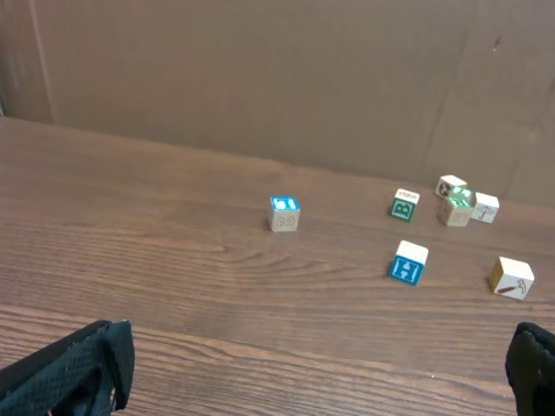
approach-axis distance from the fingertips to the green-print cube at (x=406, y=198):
39.1 centimeters
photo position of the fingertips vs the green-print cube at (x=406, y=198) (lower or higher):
lower
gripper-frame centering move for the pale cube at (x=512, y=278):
right 21.2 centimeters, then down 16.1 centimeters
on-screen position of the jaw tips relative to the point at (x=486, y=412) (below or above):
above
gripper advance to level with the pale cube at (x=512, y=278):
24.6 centimeters
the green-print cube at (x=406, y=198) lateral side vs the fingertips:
right
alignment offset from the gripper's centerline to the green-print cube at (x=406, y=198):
right 13.4 centimeters, then down 13.6 centimeters
